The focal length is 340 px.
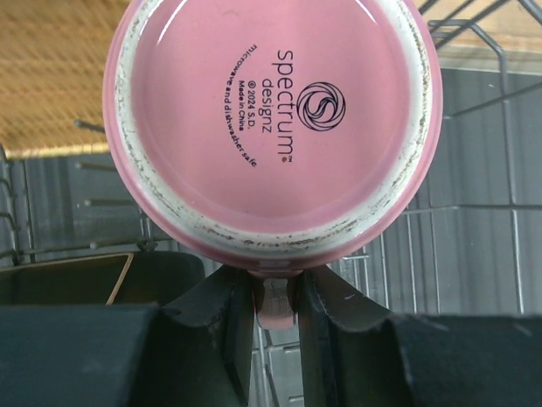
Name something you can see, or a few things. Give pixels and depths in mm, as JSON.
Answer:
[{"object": "pink cup", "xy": [274, 124], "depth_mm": 79}]

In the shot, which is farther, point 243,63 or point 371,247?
point 371,247

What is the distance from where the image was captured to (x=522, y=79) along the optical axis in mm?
379

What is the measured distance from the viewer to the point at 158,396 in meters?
0.04

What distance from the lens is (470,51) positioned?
0.32 m

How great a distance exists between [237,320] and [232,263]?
0.044 feet

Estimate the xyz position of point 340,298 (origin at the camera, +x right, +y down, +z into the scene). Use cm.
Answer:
(1.7, 2.3, 8.2)

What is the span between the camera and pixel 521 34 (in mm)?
323

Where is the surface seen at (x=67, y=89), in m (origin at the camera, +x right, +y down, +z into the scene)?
(-0.108, -0.060, 0.180)

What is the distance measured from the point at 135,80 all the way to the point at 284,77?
0.112 feet

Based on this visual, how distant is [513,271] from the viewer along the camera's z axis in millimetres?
379

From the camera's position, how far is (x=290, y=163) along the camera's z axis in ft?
0.26

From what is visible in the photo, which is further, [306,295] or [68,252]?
[68,252]

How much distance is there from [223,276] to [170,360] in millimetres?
58

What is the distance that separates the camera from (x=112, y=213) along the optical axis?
307 millimetres

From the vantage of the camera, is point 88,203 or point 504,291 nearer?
point 88,203

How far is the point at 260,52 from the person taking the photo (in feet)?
0.26
